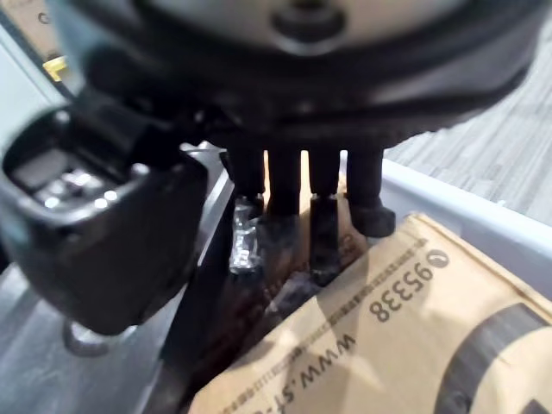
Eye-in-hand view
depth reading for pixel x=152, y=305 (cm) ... 6.6
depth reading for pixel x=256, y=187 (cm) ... 11.4
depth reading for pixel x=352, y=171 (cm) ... 10.4
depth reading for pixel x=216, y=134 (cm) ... 6.2
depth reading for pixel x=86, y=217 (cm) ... 4.5
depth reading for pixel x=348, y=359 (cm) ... 9.5
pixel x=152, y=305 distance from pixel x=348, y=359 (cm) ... 7.1
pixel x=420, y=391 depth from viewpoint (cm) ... 8.7
